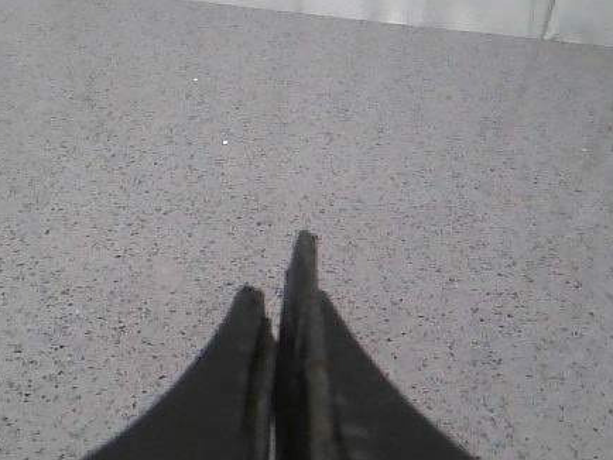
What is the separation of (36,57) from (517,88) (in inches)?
16.98

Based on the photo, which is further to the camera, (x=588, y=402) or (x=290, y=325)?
(x=588, y=402)

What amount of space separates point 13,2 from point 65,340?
18.50 inches

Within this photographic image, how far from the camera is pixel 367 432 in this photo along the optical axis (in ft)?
0.255

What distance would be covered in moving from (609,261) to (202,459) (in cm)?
42.3

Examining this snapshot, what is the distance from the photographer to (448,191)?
48.9 cm

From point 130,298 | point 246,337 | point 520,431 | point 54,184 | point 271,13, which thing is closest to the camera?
point 246,337

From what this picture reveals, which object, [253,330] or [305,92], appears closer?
[253,330]

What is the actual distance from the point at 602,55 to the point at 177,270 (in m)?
0.533

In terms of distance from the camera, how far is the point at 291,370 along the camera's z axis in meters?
0.106

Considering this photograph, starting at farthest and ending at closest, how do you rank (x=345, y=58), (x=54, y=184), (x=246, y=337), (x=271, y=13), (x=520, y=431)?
(x=271, y=13)
(x=345, y=58)
(x=54, y=184)
(x=520, y=431)
(x=246, y=337)

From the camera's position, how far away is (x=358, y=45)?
676 millimetres

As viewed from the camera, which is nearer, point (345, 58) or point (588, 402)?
point (588, 402)

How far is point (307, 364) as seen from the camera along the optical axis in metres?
0.095

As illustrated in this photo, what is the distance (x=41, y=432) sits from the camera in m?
0.310

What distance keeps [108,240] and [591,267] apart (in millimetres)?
295

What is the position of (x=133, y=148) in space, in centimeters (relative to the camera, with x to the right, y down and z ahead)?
(-12.4, -5.8, 49.3)

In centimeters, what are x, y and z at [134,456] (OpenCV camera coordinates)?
(-1.7, 2.2, 6.9)

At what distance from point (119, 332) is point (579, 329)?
0.249 metres

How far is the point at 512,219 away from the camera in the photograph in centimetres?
46.8

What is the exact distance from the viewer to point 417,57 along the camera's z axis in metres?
0.668

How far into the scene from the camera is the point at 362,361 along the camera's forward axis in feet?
0.314

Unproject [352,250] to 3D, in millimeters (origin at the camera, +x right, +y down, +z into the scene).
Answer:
(28, 12, 428)
